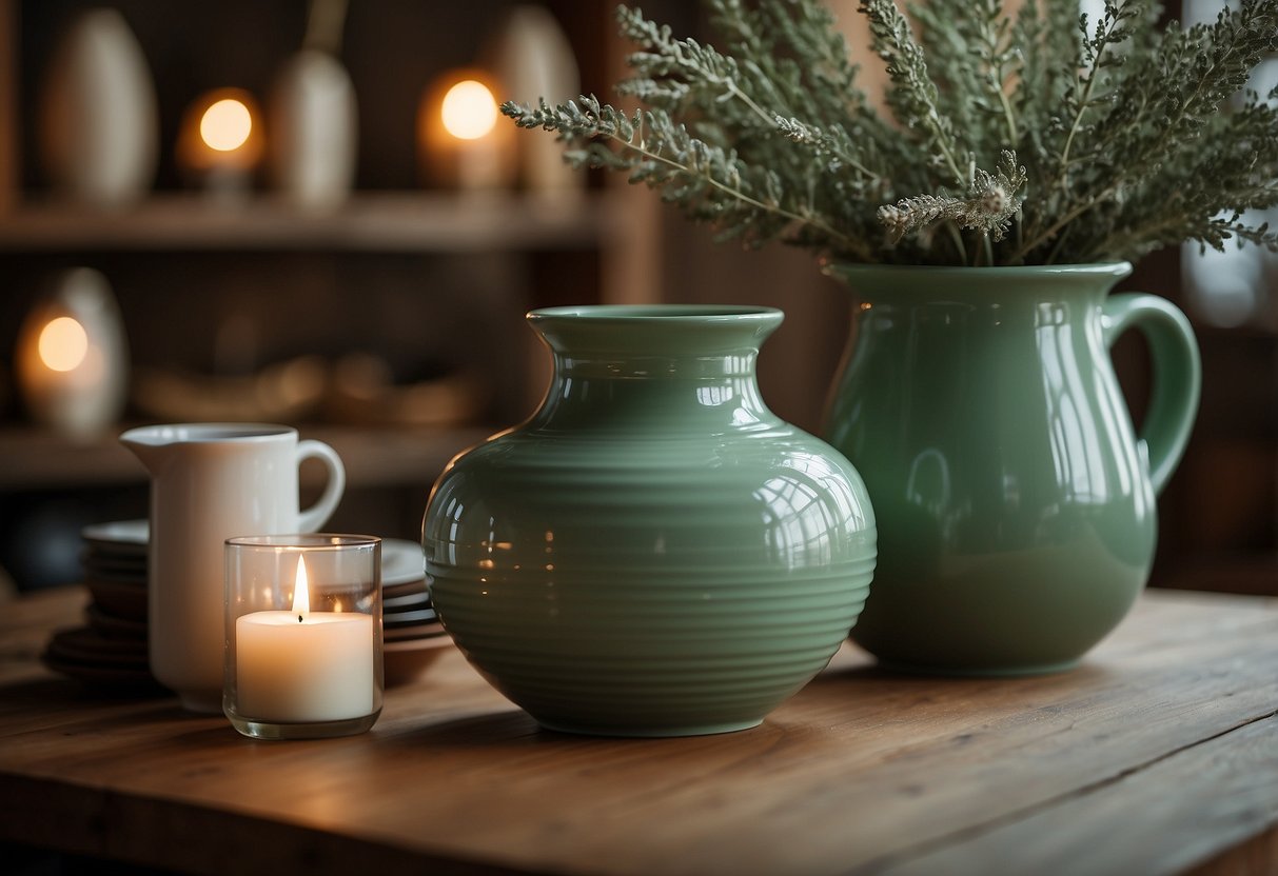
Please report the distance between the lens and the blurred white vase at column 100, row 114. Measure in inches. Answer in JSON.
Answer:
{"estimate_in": 91.0}
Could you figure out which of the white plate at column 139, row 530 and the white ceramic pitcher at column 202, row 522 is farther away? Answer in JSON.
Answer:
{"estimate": "white plate"}
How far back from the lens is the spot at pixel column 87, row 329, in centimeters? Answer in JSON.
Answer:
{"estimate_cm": 233.6}
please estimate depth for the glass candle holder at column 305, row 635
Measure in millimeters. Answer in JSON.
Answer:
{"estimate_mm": 1127}
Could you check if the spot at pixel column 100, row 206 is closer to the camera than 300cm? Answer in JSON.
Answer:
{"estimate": true}
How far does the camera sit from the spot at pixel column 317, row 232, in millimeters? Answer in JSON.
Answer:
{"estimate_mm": 2499}
